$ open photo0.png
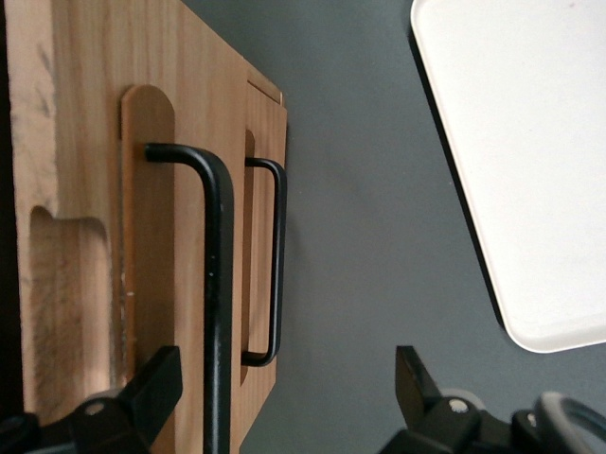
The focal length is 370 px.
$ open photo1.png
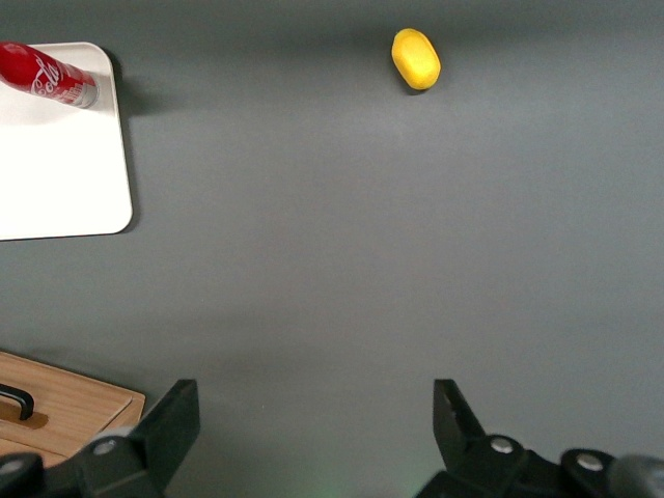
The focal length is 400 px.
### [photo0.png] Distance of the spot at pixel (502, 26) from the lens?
Looks like 13.6 inches.

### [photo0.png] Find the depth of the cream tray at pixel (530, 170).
Maybe 14.0 inches.

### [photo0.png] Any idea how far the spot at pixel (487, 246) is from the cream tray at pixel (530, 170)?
roughly 3.3 inches

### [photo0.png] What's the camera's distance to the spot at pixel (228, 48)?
The camera is 8.6 inches from the spot at pixel (228, 48).

